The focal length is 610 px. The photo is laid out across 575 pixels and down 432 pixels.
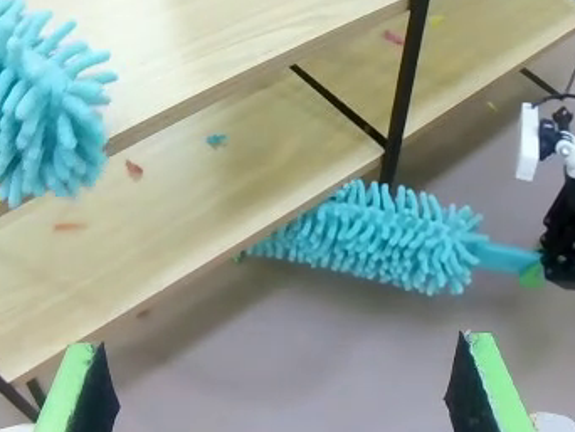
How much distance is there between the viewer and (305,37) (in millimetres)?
396

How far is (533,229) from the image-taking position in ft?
2.35

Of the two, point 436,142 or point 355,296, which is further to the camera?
point 436,142

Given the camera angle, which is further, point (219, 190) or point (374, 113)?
point (374, 113)

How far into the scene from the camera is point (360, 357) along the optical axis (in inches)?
24.55

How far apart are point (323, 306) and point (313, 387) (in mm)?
94

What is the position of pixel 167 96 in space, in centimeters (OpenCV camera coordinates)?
(-7.4, -7.3, 36.5)

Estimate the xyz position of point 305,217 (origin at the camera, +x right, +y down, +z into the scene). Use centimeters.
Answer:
(1.7, 0.2, 57.9)

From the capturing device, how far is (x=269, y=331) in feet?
2.10

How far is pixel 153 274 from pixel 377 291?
27.3 centimetres

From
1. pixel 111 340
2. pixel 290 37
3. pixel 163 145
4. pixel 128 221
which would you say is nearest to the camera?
pixel 290 37

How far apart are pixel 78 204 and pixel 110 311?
0.12 metres

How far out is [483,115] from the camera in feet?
2.72

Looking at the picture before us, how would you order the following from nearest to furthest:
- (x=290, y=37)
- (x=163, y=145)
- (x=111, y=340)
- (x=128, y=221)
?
(x=290, y=37) < (x=128, y=221) < (x=163, y=145) < (x=111, y=340)

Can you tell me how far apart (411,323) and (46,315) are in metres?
0.38

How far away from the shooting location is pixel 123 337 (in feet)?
2.08

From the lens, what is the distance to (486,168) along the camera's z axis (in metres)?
0.77

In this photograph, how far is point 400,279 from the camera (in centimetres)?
57.0

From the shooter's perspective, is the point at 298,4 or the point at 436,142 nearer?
the point at 298,4

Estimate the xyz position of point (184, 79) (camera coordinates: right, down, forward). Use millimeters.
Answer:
(-65, -86, 374)

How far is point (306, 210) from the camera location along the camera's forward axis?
0.58 meters

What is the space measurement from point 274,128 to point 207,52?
8.26 inches

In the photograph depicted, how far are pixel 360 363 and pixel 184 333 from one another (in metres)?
0.19
